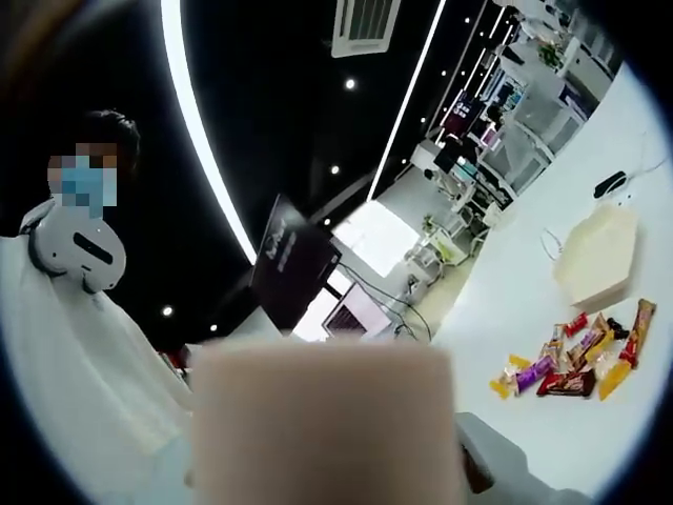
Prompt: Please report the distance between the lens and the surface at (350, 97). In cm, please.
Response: 273 centimetres

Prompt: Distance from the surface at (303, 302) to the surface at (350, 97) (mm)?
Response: 3258 millimetres

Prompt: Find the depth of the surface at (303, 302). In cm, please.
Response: 88 centimetres

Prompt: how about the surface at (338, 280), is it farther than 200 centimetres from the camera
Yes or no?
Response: yes

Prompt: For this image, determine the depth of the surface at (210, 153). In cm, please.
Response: 135 centimetres

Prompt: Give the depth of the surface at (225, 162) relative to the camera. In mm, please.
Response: 2151 millimetres

